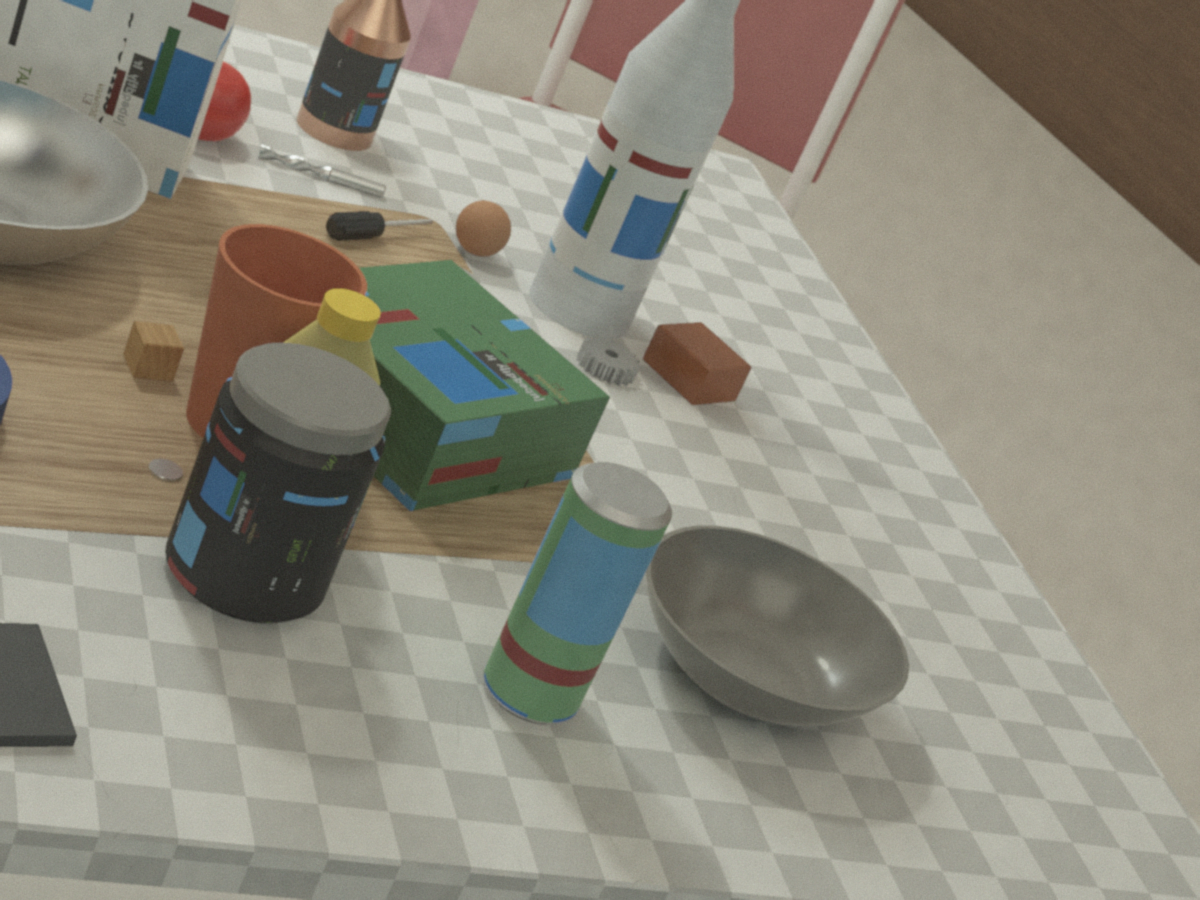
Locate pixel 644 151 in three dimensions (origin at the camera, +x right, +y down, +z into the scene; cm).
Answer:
(2.9, -19.8, 143.2)

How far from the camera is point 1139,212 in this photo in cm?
533.3

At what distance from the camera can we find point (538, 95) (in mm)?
3037

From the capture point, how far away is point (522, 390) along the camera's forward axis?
1259 millimetres

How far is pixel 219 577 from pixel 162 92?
0.45m

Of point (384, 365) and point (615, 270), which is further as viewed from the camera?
point (615, 270)

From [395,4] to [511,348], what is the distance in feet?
1.27

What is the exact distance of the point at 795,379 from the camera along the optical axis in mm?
1572

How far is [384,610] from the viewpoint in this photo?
113.4cm

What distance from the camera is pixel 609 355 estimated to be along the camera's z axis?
146.9cm

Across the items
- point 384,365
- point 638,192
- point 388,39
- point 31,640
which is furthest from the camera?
point 388,39

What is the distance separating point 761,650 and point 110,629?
38.5cm

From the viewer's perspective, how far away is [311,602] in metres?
1.09

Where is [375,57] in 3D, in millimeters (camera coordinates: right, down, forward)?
(-163, -285, 1568)

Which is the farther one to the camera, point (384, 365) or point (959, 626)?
point (959, 626)

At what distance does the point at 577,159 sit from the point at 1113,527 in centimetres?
219.5

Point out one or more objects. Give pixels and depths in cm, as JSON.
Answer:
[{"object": "bowl", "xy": [772, 628], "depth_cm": 125.3}, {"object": "block", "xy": [696, 363], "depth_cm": 146.4}]

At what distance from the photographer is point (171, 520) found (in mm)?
1127
